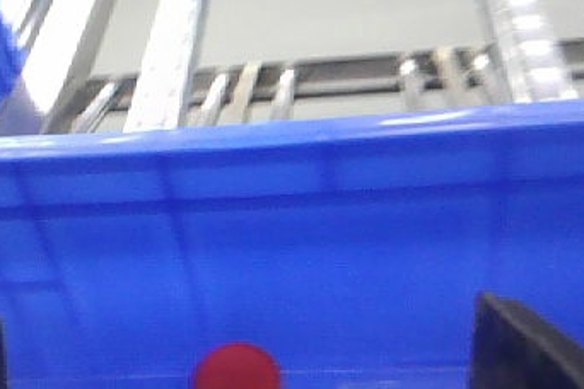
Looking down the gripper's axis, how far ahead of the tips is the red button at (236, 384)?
7.4 in.
